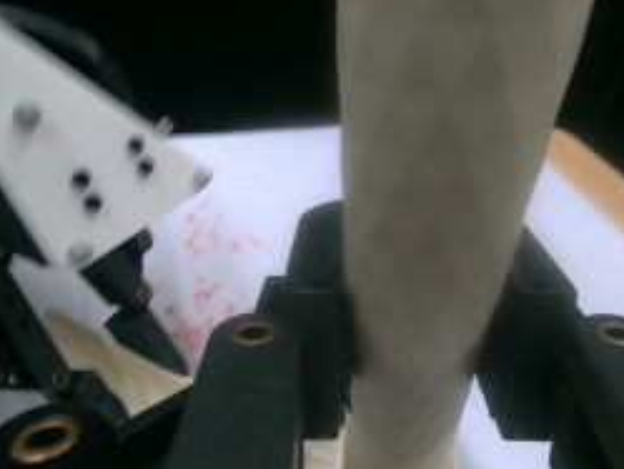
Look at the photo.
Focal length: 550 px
<question>Could you work out the distance between the surface at x=540, y=379 and the surface at x=359, y=229? (Unit: cm)</question>
<answer>3.6 cm</answer>
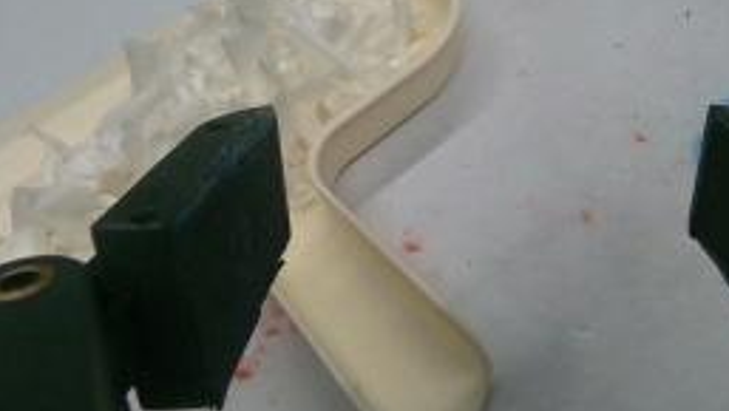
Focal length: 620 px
<question>Could you work out the distance between the surface at x=336, y=242 and the surface at x=563, y=301? (Unit: cm)</question>
<answer>6.1 cm</answer>
